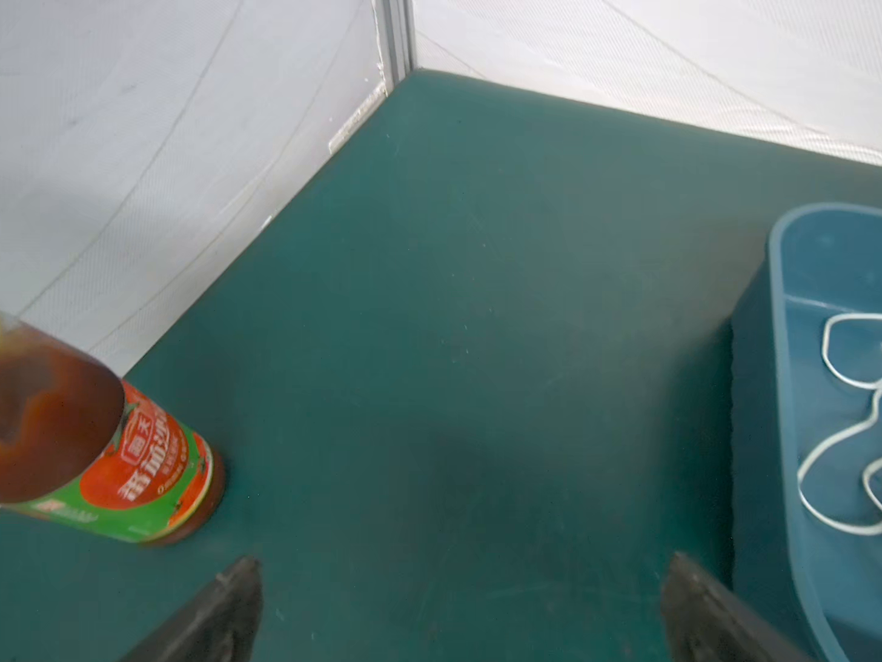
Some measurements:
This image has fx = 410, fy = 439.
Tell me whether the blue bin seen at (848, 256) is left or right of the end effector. It's right for the blue bin seen at (848, 256).
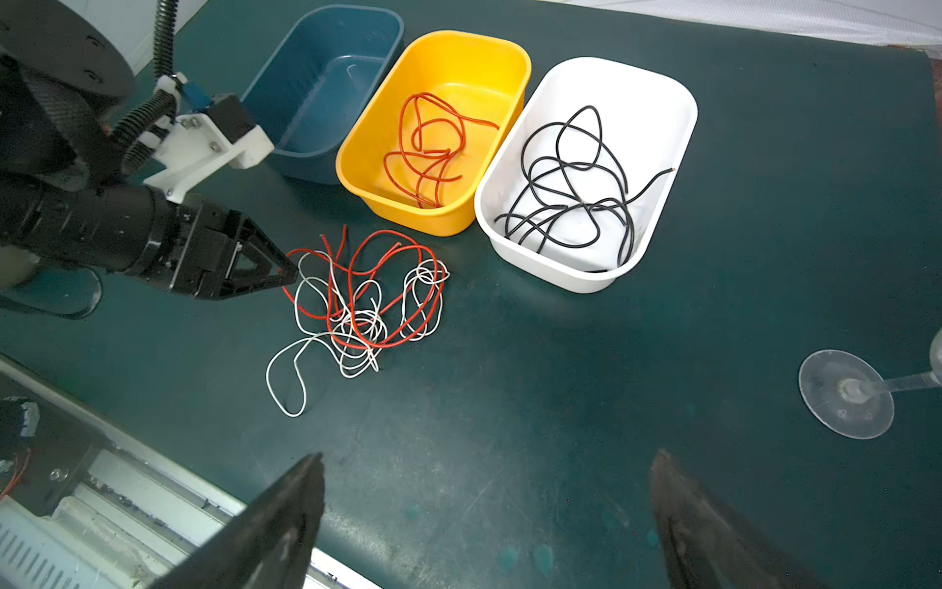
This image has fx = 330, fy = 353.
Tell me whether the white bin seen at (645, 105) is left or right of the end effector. It's right for the white bin seen at (645, 105).
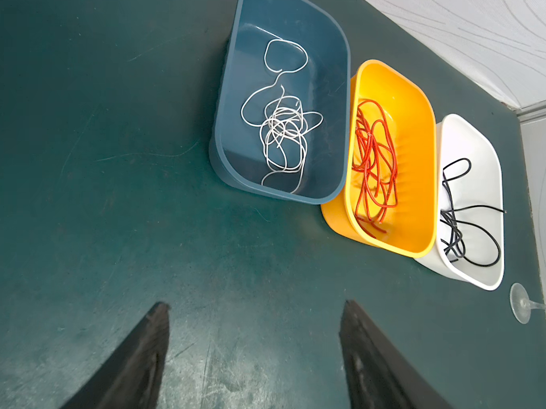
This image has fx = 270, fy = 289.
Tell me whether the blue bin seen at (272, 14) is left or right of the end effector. It's right for the blue bin seen at (272, 14).
